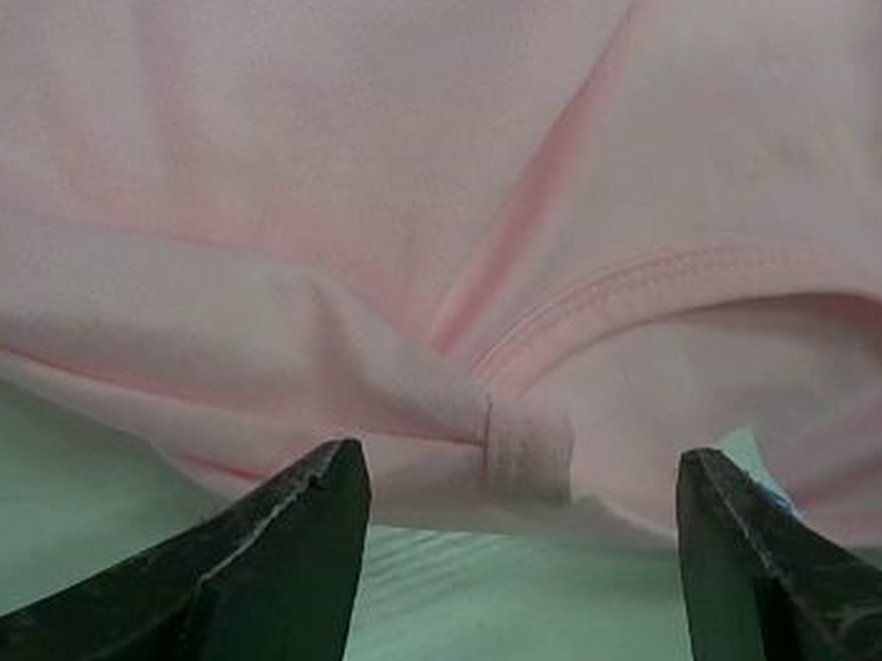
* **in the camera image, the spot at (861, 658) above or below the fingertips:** Below.
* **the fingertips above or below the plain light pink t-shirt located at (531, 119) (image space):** Below.
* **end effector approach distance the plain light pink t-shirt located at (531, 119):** 3.7 inches.
